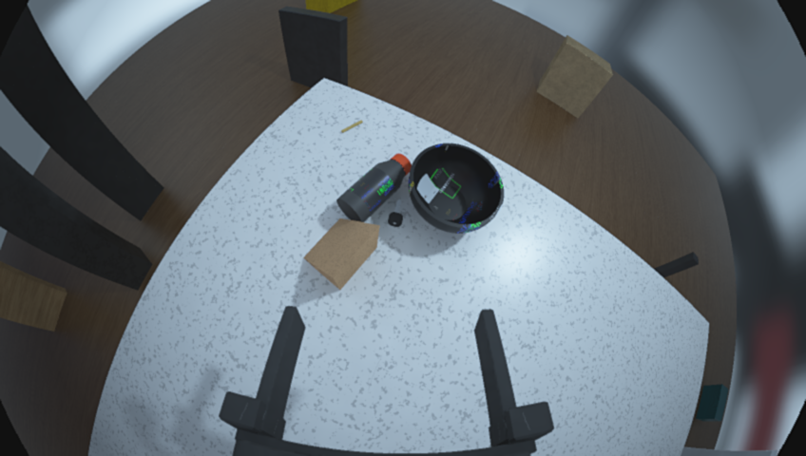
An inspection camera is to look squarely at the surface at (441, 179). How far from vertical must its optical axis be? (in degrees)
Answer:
Approx. 37 degrees.
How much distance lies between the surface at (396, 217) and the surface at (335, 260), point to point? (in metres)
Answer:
Approx. 0.109 meters.
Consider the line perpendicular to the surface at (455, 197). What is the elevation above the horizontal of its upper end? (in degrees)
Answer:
Approx. 90 degrees.
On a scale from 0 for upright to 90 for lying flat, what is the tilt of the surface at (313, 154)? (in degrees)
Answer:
Approx. 90 degrees.
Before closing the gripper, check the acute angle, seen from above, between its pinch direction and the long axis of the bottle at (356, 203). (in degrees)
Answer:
Approx. 50 degrees.
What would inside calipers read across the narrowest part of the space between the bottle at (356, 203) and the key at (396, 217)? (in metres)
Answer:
Approx. 0.011 meters.
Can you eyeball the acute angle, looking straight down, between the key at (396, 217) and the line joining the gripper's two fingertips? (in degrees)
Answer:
Approx. 80 degrees.
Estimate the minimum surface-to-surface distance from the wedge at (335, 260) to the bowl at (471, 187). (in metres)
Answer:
Approx. 0.053 meters.
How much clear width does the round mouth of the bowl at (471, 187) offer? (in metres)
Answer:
Approx. 0.108 meters.
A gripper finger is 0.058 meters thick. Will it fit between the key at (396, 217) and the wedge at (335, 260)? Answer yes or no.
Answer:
No.
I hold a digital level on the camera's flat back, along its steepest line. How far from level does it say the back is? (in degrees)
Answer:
Approx. 24 degrees.
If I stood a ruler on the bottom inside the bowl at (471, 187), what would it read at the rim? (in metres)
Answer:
Approx. 0.051 meters.
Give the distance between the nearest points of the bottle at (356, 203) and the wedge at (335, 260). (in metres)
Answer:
Approx. 0.006 meters.
